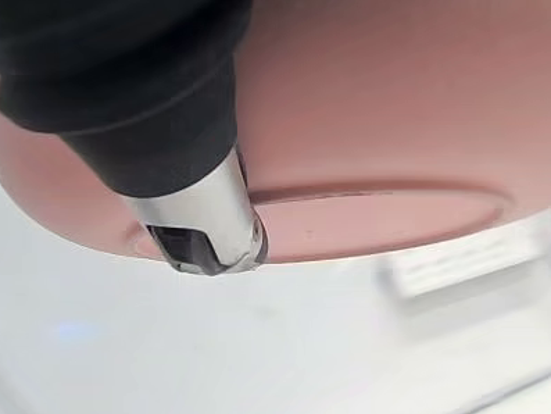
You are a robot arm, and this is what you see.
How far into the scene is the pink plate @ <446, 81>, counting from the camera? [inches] ~2.9 inches.
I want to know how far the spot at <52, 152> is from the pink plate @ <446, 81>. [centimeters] ~8.6 centimeters.
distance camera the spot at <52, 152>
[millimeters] ~97 millimeters.
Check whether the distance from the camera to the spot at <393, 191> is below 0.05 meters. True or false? False.
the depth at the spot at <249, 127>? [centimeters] ~8.3 centimeters.
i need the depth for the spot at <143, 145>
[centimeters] ~5.8 centimeters.
